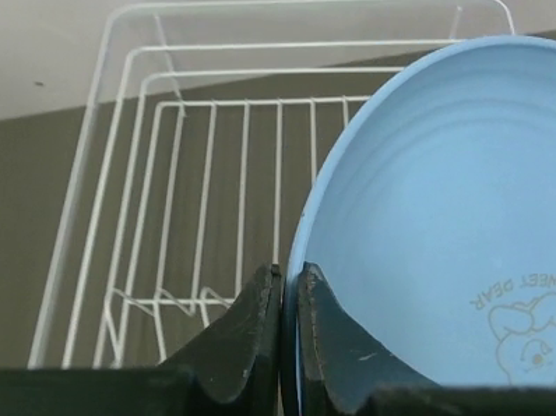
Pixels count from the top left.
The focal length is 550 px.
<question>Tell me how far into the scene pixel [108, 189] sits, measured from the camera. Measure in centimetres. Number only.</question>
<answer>48.4</answer>
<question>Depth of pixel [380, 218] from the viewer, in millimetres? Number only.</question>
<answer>177</answer>
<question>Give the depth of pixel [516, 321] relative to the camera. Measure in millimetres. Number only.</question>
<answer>191</answer>
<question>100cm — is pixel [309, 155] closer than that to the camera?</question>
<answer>Yes.</answer>
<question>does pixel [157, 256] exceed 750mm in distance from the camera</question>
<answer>No.</answer>
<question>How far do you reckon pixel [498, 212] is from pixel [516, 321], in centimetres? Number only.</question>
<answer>3.9</answer>
